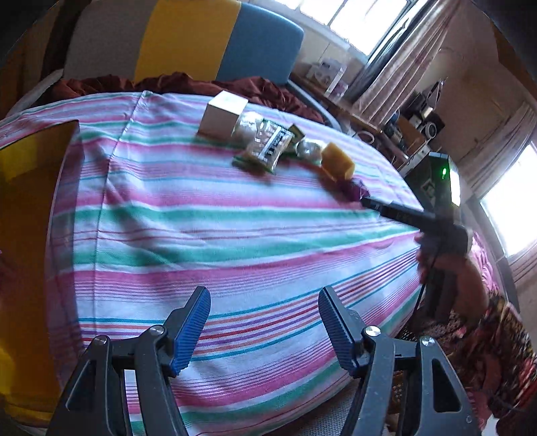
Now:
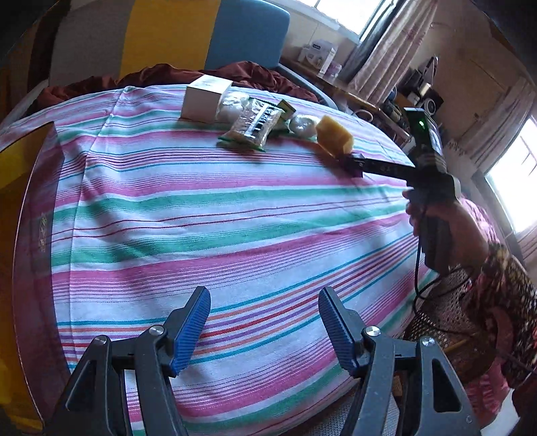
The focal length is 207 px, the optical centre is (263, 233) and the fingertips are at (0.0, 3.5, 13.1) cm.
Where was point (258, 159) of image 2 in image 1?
[268, 180]
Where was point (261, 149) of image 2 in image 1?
[272, 171]
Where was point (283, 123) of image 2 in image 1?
[292, 147]
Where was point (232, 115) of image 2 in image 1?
[247, 136]
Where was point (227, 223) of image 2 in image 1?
[242, 239]
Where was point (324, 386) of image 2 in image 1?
[319, 384]
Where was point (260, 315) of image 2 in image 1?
[268, 320]
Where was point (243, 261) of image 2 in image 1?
[255, 274]
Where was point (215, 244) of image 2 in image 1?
[232, 257]
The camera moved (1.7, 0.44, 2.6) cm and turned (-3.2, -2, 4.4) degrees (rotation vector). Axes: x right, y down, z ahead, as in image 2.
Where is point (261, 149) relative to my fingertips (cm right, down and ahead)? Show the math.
In image 1: (272, 171)
Lens distortion: small
Without the rotation = (272, 171) rotated by (3.2, 2, -4.4) degrees = (274, 157)
Parallax in x = 274 − 261 = 13 px
Pixels from centre = 274 − 263 = 11 px
Depth = (focal length × move right − pixels from centre × move ahead) / parallax = (207 × 1.7 − 11 × 2.6) / 13 = (351.9 − 28.6) / 13 = 323.3 / 13 = 24.9 cm
Right of the camera ≈ -0.2 cm
Down from the camera ≈ -10.8 cm
From the fingertips = (right, down, depth) − fingertips = (-0.2, -10.8, 24.9) − (0.0, 3.5, 13.1) = (-0.2, -14.3, 11.8) cm
Would the fingertips close on that exact spot? no
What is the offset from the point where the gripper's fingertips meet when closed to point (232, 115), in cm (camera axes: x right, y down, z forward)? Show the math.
In image 1: (247, 136)
Lens distortion: too large to triangulate
Estimated depth ≈ 24.7 cm
Right of the camera ≈ -4.2 cm
Down from the camera ≈ -16.2 cm
From the fingertips = (right, down, depth) − fingertips = (-4.2, -16.2, 24.7) − (0.0, 3.5, 13.1) = (-4.2, -19.7, 11.6) cm
Would the fingertips close on that exact spot? no
